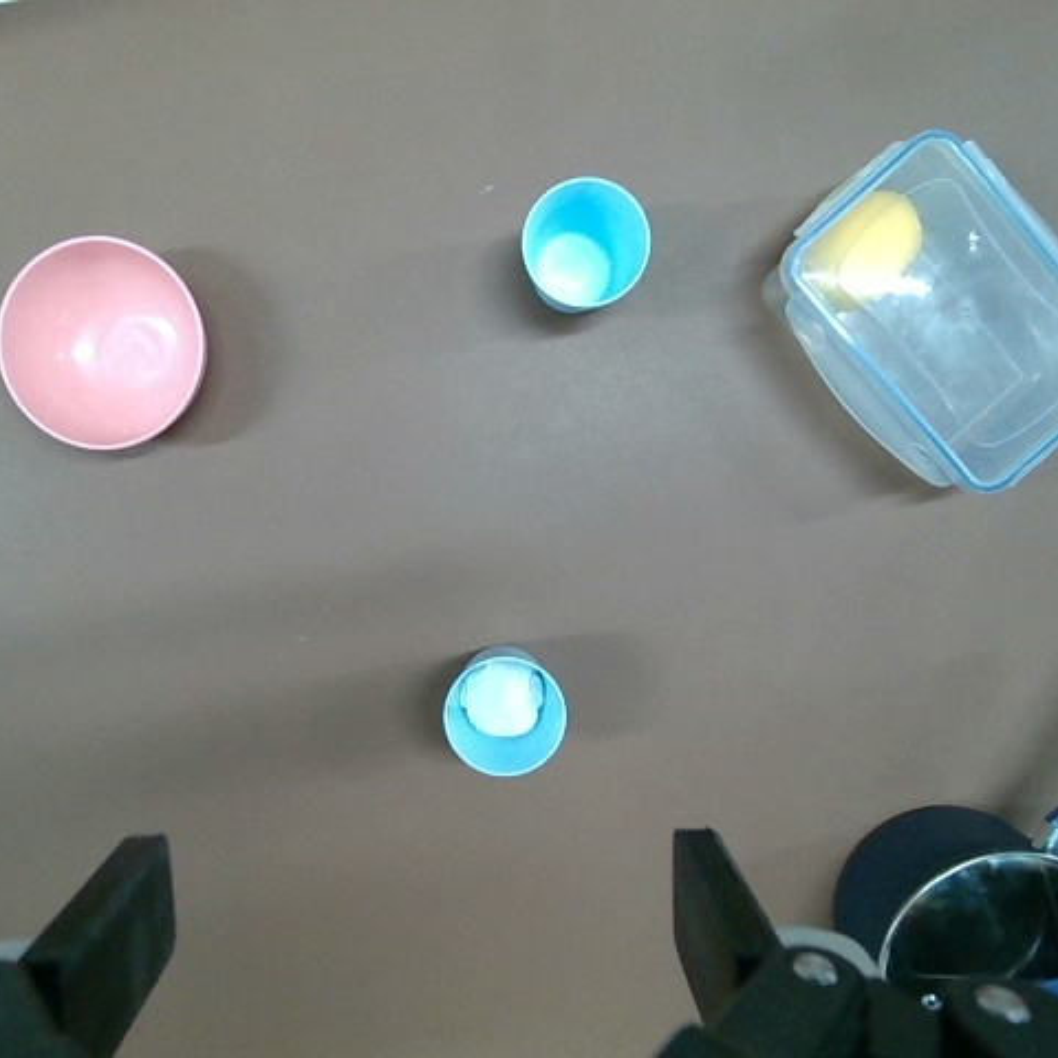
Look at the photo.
Does the bright blue cup near (587, 241) fit in 160 mm of space side to side?
Answer:
Yes
